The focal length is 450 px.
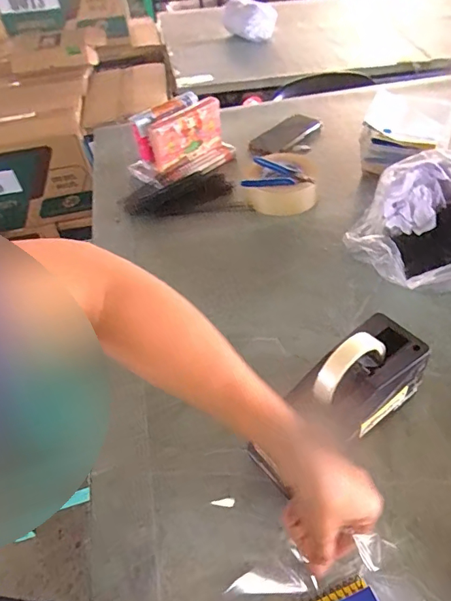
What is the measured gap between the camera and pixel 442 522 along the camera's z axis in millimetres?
423

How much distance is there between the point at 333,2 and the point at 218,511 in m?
2.67

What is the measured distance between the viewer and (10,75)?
7.110 ft

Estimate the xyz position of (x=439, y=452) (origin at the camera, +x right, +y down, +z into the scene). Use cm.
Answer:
(23.6, 16.7, 47.3)

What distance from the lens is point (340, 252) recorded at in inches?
28.55

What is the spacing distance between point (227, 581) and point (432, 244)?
1.769 feet

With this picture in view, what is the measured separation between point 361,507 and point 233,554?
158 mm

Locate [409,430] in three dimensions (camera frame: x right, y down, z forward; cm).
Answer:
(20.9, 14.7, 49.2)

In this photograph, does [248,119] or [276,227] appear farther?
[248,119]

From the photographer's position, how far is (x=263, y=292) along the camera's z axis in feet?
2.25

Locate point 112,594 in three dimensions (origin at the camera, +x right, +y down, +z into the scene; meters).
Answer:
(-0.105, 0.277, 0.422)

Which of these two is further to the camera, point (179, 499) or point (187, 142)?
point (187, 142)

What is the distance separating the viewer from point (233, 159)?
1.01 m

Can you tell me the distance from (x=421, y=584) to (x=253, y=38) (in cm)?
220.6

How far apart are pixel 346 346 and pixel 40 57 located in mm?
2103

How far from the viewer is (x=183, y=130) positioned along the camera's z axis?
0.91 meters

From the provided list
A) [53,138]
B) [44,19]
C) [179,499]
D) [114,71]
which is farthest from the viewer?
[44,19]

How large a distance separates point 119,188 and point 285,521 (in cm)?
76.4

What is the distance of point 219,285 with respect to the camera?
71.1cm

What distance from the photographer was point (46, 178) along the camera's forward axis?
1597mm

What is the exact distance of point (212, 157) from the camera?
981 mm

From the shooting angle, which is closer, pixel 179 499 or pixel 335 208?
pixel 179 499

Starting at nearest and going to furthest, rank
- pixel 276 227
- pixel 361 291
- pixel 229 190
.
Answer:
pixel 361 291 → pixel 276 227 → pixel 229 190
